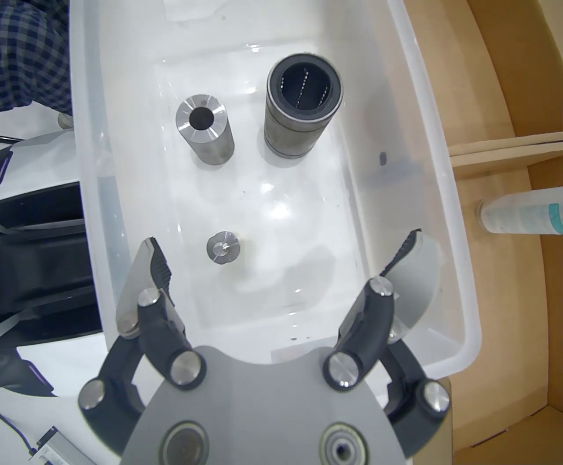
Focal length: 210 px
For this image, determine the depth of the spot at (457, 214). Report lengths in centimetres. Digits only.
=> 11.0
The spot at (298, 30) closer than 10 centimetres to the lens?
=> No.
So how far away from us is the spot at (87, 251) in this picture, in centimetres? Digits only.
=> 47.6
